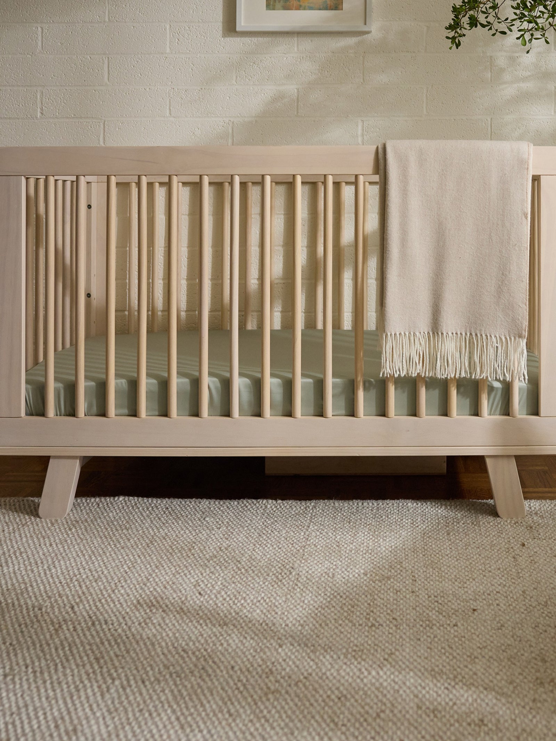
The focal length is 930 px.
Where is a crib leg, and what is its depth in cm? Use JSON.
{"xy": [506, 486], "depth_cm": 231.4}
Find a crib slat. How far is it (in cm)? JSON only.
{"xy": [203, 295], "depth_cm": 228.5}
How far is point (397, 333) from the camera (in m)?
2.205
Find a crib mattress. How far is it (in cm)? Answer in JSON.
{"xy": [251, 377], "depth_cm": 231.2}
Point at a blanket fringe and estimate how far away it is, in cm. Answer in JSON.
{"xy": [454, 355], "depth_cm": 220.6}
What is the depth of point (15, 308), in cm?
226.7
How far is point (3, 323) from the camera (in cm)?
227.0
